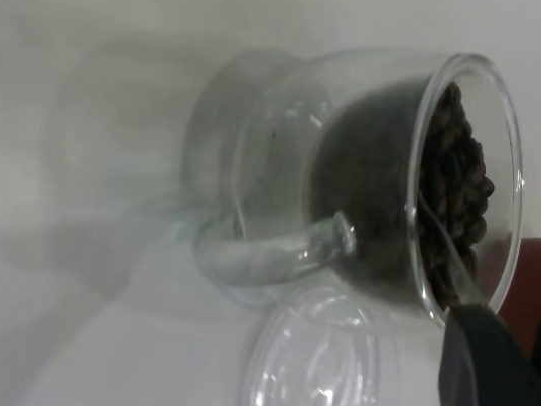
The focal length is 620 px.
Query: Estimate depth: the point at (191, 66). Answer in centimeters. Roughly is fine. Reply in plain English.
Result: From the viewpoint of this photo, the point at (191, 66) is 21 cm away.
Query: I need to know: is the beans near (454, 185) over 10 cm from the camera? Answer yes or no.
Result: Yes
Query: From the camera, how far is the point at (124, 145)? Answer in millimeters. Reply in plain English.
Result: The camera is separated from the point at (124, 145) by 189 mm.
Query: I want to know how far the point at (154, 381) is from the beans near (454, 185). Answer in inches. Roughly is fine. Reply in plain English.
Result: In the real scene, the point at (154, 381) and the beans near (454, 185) are separated by 5 in, point to point.
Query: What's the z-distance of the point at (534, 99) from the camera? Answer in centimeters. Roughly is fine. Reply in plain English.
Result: Relative to the camera, the point at (534, 99) sits at a depth of 46 cm.
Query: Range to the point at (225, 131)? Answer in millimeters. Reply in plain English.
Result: The z-distance from the camera to the point at (225, 131) is 220 mm.
